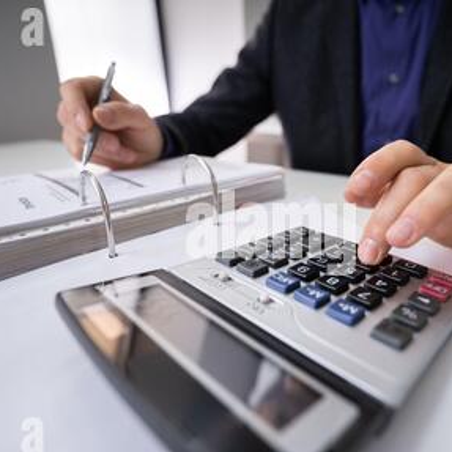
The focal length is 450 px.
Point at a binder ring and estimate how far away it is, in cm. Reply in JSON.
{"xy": [103, 208], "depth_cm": 26.1}
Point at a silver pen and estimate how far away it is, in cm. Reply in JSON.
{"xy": [95, 126], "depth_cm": 41.5}
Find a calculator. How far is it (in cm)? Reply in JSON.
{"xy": [268, 347], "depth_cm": 17.9}
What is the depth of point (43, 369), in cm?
18.4
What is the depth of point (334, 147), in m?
0.581
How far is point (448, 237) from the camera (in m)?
0.282
